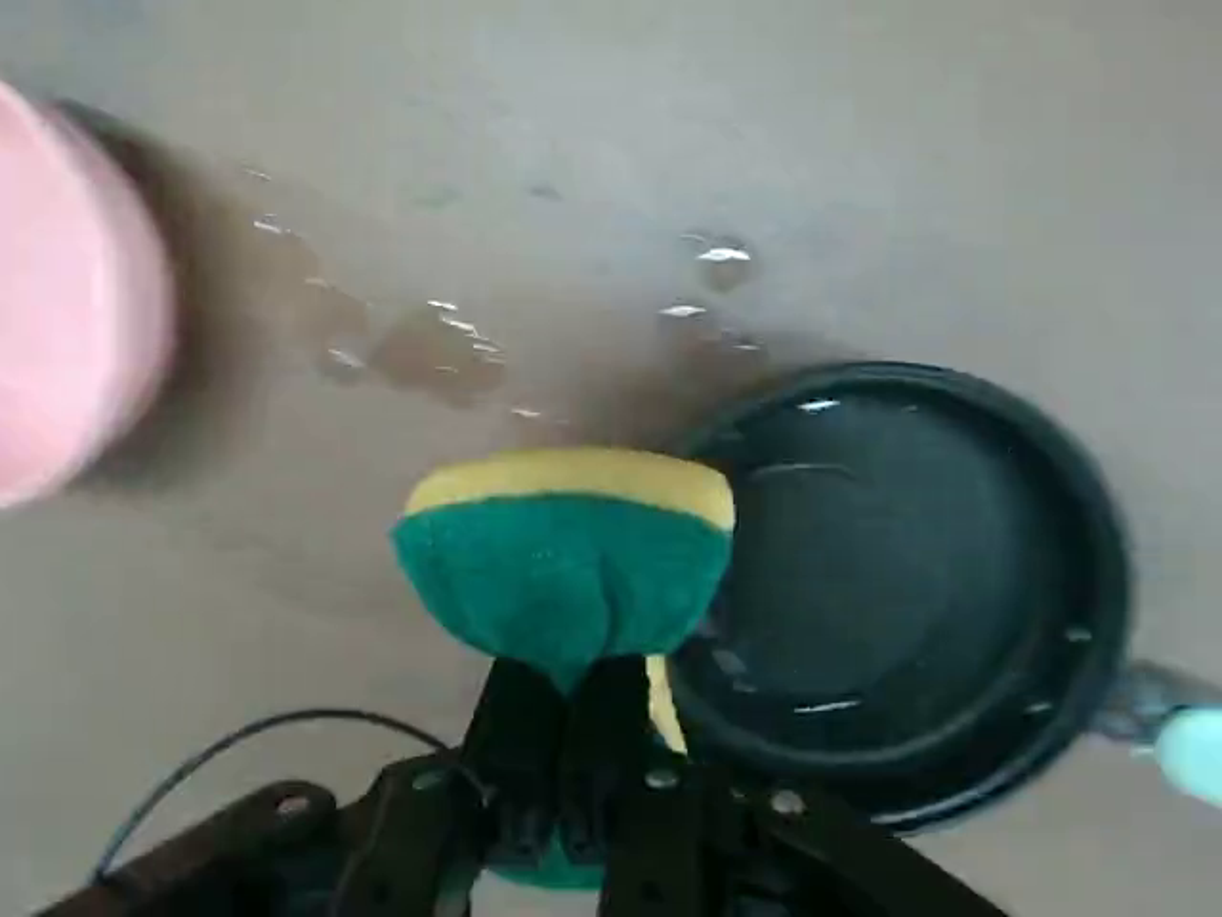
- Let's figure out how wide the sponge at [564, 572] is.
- 62 mm
